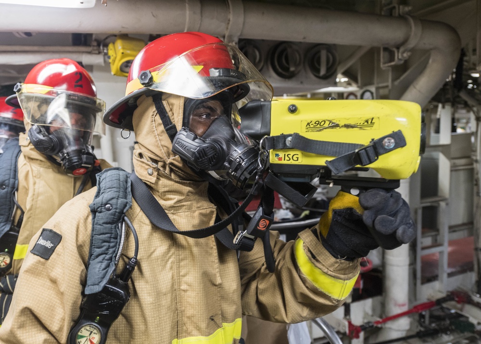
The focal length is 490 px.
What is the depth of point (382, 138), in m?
0.842
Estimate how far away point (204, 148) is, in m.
0.916
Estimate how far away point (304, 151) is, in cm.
87.9
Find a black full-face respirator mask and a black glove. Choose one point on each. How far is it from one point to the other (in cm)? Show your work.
Black full-face respirator mask: pixel (216, 142), depth ≈ 94.4 cm
Black glove: pixel (365, 223), depth ≈ 87.2 cm
Difference in the image plane ≈ 30.8 cm
Depth difference = 94.4 - 87.2 = 7.2 cm
Straight-line distance = sqrt(difference in the image plane^2 + depth difference^2) = sqrt(30.8^2 + 7.2^2) = 31.6 cm
